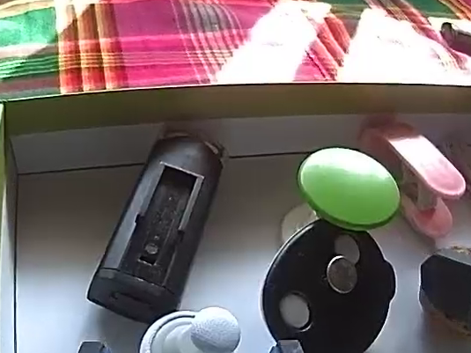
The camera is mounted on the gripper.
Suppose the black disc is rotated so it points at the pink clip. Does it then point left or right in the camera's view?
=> Right
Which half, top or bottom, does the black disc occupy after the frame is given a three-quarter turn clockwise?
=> Top
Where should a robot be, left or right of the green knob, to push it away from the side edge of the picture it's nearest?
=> Right
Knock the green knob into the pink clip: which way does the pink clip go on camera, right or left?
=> Right
